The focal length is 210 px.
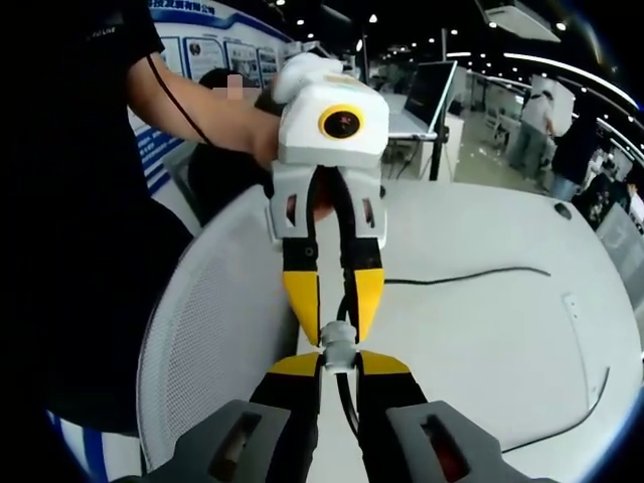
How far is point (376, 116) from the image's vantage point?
0.112 metres

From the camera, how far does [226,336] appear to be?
24.1cm

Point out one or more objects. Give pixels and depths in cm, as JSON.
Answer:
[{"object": "gland", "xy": [339, 347], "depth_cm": 11.1}]

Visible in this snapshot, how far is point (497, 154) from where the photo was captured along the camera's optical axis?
2.690 m

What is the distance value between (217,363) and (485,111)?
227.23 inches

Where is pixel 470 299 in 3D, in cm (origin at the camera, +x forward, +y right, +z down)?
(30.6, 23.9, 8.4)

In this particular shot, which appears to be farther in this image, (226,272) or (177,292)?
(226,272)

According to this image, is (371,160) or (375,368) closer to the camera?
(375,368)

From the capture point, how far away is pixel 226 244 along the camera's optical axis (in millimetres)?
275

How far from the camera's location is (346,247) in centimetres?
14.1

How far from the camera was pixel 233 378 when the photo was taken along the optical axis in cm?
21.7

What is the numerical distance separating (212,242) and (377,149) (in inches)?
9.25

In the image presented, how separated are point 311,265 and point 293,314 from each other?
23.7 centimetres

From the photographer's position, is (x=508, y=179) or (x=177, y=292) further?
(x=508, y=179)

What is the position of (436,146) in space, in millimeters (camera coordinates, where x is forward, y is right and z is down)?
(616, 364, -364)

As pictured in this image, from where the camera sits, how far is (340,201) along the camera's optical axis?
15.9 cm

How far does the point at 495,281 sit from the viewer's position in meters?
0.321

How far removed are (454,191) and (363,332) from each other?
22.69 inches
